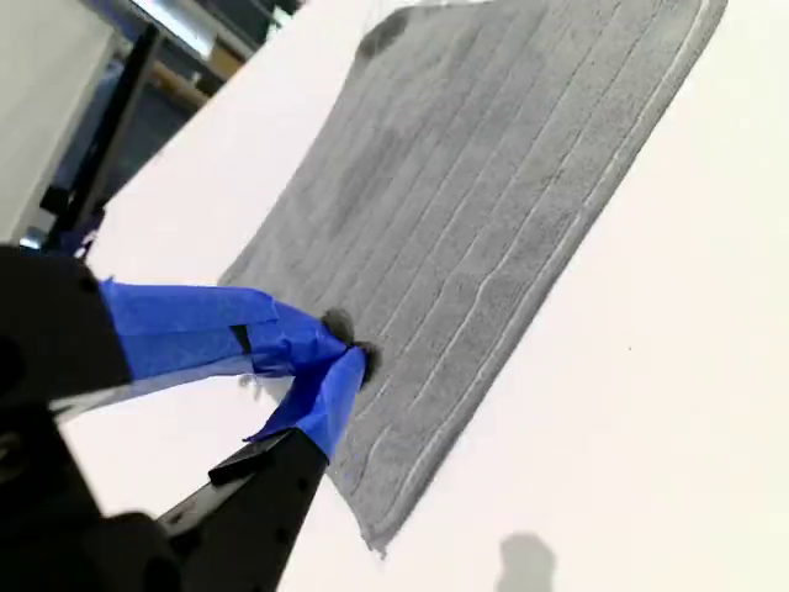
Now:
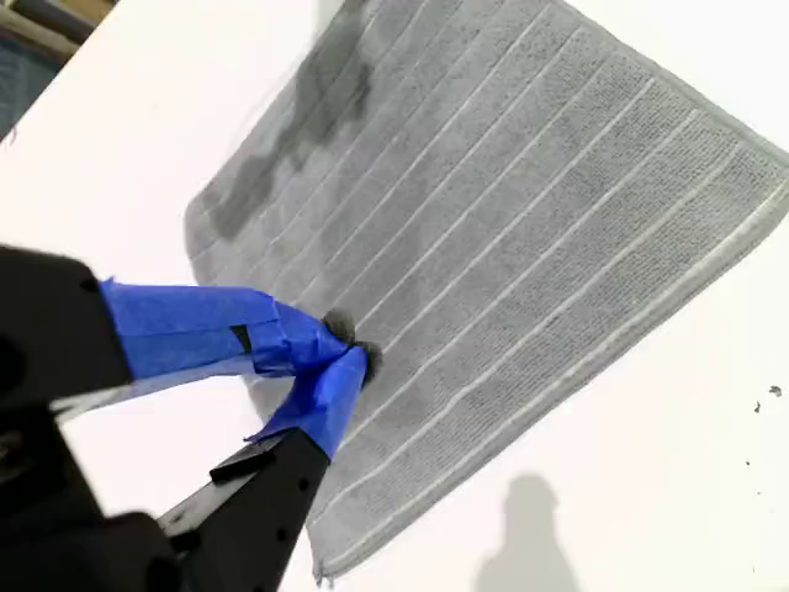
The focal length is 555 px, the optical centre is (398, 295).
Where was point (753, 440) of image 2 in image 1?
out of view
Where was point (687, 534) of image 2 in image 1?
[735, 505]
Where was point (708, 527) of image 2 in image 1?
[763, 496]
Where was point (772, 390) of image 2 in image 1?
out of view
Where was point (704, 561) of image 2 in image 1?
[755, 540]
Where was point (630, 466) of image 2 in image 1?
[669, 422]
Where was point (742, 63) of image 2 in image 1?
out of view
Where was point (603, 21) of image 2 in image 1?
out of view
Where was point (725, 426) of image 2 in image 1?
out of view
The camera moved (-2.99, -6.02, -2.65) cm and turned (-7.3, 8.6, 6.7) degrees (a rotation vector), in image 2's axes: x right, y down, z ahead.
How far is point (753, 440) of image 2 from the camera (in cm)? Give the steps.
Match in image 1: out of view, so can't triangulate
Depth by eye ≈ 20.1 cm
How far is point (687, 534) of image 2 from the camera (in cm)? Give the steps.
Match in image 1: (735, 505)
Lens distortion: small
With the camera's turn undone = (735, 505) rotated by (7.3, -8.6, -6.7) degrees = (637, 384)
Disparity in y = 384 − 534 = -150 px
Pixels from centre = 384 − 295 = 89 px
Depth = (focal length × move down − pixels from centre × move ahead) / disparity = (555 × (-6.02) − 89 × (-2.65)) / (-150) = (-3341.1 − (-235.85)) / (-150) = -3105.25 / (-150) = 20.7 cm
